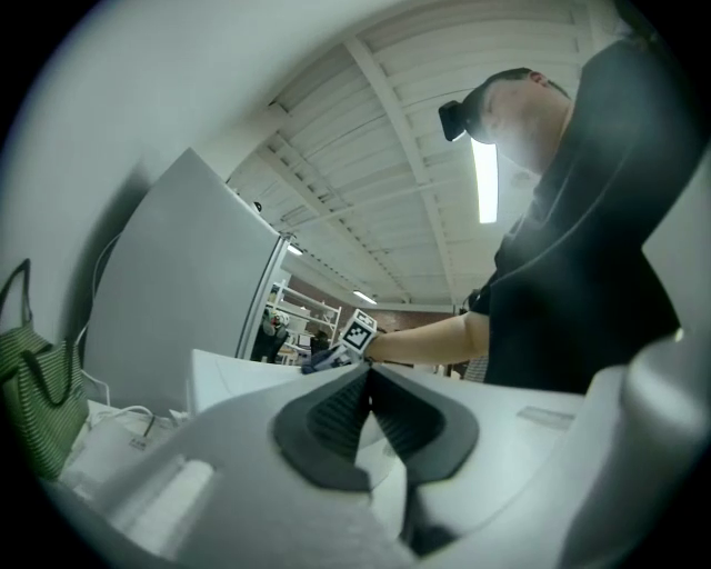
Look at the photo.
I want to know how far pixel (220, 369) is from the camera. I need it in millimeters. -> 240
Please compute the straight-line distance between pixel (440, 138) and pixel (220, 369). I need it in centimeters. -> 204
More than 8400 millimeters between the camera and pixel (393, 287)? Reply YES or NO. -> NO.
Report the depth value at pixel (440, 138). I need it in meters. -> 1.20
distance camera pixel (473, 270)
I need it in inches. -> 123
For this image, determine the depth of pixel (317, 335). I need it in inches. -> 106
